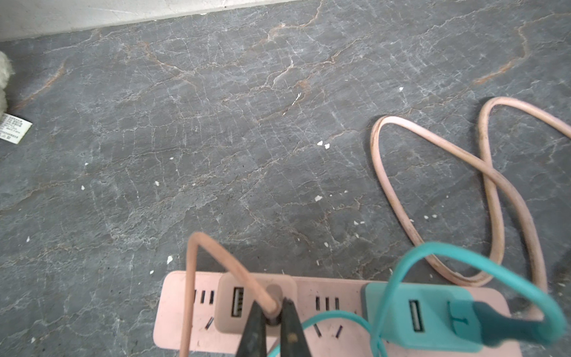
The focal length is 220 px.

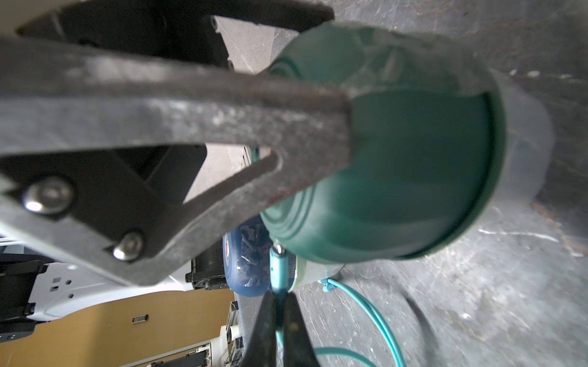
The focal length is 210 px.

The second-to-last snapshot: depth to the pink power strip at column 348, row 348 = 13.6 centimeters
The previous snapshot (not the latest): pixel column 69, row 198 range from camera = 20.0 centimeters
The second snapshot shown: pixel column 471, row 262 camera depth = 11.4 centimeters
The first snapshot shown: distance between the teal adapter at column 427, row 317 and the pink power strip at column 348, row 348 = 5.6 centimeters
